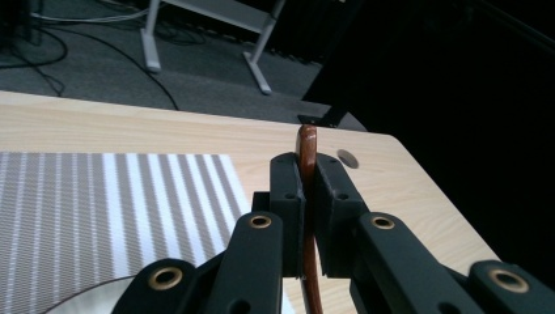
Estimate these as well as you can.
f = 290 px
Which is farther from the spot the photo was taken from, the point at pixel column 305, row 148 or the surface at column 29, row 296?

the surface at column 29, row 296

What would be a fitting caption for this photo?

A black robotic gripper holds a thin brown object upright over a light wooden table.

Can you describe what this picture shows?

A black two-fingered gripper grips a slim, glossy brown item above a pale wood table with a striped mat and part of a round, light-coloured item, while cables and white furniture legs are visible on the grey floor behind.

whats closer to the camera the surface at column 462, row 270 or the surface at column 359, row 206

the surface at column 359, row 206

